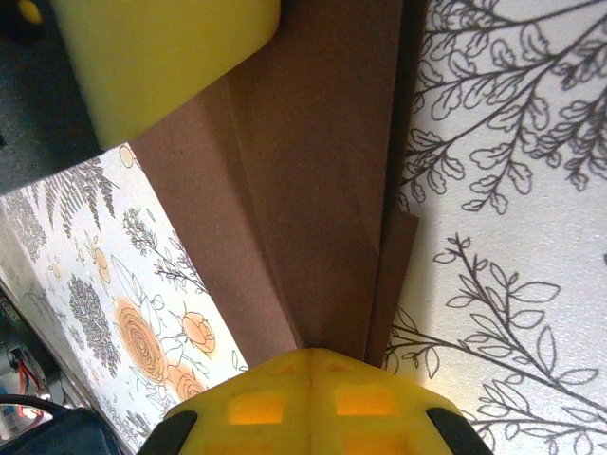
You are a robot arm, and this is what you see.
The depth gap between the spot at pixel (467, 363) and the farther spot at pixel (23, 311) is 0.27 m.
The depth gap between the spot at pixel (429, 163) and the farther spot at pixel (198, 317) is 0.07 m.
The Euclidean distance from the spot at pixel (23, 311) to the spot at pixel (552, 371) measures 0.41 m.
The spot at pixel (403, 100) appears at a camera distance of 0.06 m.
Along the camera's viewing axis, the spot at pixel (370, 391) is 0.07 m out.
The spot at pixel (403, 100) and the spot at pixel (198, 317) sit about 0.10 m from each other.
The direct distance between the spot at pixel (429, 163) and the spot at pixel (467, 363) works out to 0.04 m.
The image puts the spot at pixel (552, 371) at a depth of 0.06 m.
